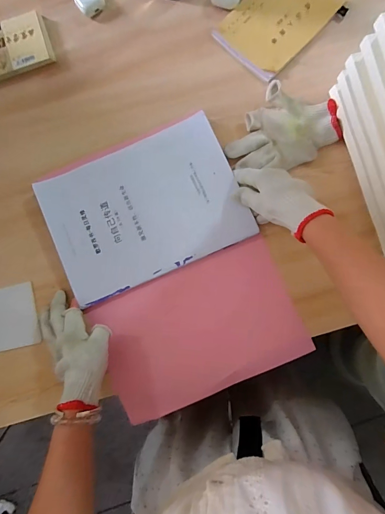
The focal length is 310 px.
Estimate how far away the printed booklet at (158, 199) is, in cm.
48.9
